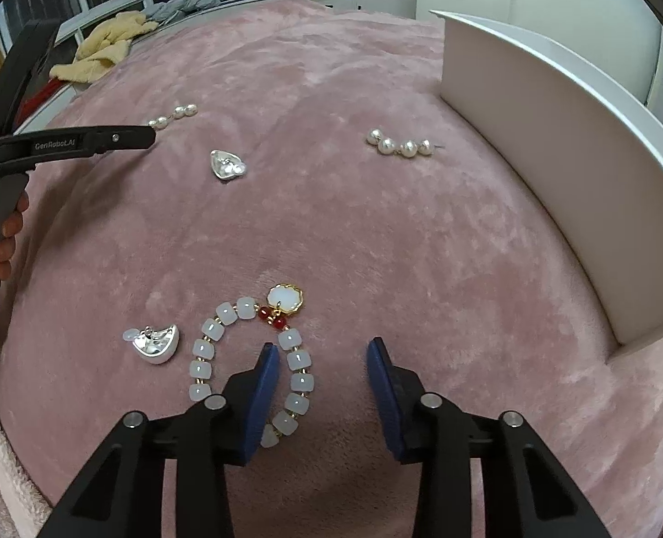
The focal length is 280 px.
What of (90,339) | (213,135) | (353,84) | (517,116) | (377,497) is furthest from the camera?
(353,84)

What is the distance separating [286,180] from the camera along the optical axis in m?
0.165

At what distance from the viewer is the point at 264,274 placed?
138mm

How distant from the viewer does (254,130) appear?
19.7cm

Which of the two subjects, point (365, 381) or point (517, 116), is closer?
point (365, 381)

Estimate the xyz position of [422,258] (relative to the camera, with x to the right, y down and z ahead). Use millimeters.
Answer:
(46, -5, 139)

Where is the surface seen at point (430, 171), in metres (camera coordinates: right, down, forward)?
(0.064, -0.063, 0.167)

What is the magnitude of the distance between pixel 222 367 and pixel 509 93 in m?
0.250

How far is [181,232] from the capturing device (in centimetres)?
15.2

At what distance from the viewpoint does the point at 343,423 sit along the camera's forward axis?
0.351ft

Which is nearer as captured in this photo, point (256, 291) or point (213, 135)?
point (256, 291)

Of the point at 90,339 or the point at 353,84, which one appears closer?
the point at 90,339

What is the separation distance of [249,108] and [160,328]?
19.0cm

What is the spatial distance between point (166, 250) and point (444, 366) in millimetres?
162

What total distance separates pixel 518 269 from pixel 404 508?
135mm

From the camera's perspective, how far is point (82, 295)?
12.4 cm

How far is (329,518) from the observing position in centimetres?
8.5

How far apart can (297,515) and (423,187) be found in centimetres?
18.7

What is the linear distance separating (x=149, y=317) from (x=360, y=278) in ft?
0.372

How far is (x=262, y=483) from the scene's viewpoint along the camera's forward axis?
3.67 inches

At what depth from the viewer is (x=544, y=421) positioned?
0.092 meters

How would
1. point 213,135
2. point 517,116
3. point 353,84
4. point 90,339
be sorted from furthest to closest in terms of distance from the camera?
point 353,84
point 213,135
point 517,116
point 90,339

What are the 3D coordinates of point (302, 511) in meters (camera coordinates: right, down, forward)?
(-0.012, 0.104, 0.087)
